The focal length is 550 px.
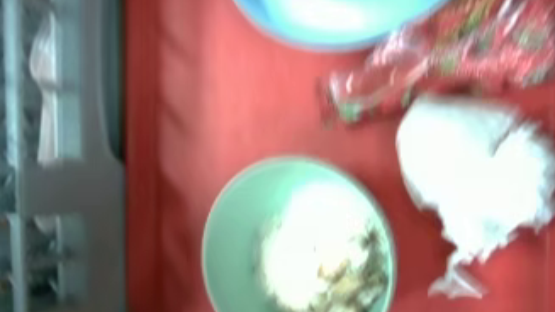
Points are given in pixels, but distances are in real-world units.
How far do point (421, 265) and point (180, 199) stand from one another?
17.9 centimetres

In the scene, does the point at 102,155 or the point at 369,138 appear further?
the point at 102,155

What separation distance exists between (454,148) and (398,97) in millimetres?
55

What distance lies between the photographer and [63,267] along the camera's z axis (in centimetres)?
36.3

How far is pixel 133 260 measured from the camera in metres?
0.406

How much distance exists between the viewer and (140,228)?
408 millimetres

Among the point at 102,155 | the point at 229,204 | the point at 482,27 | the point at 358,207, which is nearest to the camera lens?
the point at 482,27

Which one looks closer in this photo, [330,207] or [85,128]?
[330,207]

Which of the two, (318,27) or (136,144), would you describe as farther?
(136,144)

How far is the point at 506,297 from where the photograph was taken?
0.971 ft

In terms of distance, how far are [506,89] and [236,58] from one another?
17.5 centimetres

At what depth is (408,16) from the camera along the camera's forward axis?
1.007 ft

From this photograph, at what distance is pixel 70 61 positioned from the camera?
0.373m

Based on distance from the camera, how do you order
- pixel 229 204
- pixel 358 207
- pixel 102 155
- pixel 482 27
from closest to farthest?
pixel 482 27 < pixel 358 207 < pixel 229 204 < pixel 102 155

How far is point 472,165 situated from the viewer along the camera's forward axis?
10.80 inches

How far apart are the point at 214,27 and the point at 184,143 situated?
84 millimetres

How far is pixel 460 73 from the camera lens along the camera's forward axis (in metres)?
0.305

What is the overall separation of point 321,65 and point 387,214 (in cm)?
10.2

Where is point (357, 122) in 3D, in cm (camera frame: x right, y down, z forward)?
(4.9, -2.0, 33.9)

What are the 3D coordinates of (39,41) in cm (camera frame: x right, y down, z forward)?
(-15.1, -7.2, 35.7)

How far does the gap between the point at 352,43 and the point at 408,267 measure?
0.445 ft

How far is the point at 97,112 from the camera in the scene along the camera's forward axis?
1.277ft

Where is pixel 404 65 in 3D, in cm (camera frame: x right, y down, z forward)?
(7.2, -5.1, 31.3)
